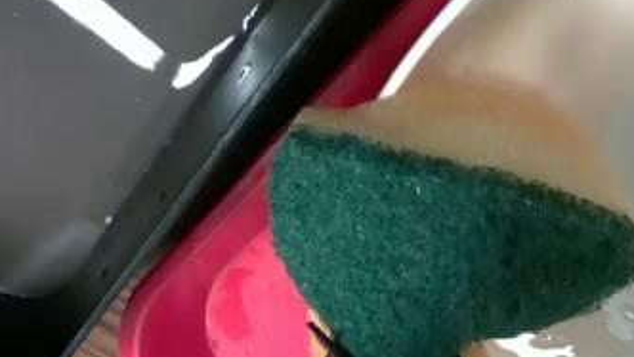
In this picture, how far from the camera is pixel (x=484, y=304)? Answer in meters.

0.077 meters

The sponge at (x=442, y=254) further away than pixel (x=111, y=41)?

no

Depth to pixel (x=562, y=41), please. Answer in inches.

3.5 inches

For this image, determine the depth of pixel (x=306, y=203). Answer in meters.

0.079 meters

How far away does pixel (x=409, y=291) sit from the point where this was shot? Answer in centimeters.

7.6 centimeters

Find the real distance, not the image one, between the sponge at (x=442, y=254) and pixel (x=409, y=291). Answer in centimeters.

0.6 centimeters

